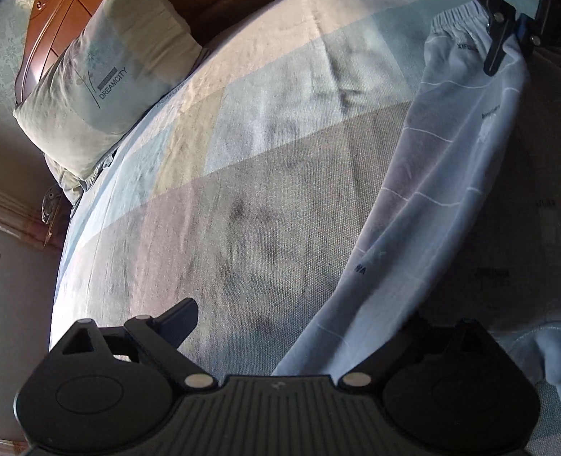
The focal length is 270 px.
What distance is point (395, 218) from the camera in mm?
141

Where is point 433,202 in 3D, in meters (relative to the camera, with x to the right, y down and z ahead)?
(0.080, -0.014, 0.124)

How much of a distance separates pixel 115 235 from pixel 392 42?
0.51 m

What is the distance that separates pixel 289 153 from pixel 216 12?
556mm

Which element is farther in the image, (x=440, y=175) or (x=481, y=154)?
(x=440, y=175)

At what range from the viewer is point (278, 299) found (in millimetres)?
184

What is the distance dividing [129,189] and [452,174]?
507 millimetres

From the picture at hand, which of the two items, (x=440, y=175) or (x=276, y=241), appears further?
(x=276, y=241)

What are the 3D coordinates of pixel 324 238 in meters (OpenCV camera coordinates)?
(0.030, 0.007, 0.180)

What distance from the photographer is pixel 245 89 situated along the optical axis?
12.81 inches

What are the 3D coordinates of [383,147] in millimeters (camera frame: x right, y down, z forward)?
(74, -58, 176)

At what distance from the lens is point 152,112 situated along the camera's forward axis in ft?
1.87

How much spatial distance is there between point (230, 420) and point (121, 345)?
6.1 cm

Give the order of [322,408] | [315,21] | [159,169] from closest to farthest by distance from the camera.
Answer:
[322,408], [315,21], [159,169]

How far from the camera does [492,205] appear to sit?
11.7cm

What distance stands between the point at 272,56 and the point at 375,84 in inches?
7.54

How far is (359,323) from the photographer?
0.393 feet

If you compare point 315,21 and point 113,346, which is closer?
point 113,346

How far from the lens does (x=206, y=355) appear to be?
0.668 feet

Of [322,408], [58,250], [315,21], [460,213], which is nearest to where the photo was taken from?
[322,408]

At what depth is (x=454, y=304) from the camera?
116 mm

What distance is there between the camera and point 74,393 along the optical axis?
0.131ft

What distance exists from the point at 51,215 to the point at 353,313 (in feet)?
5.54
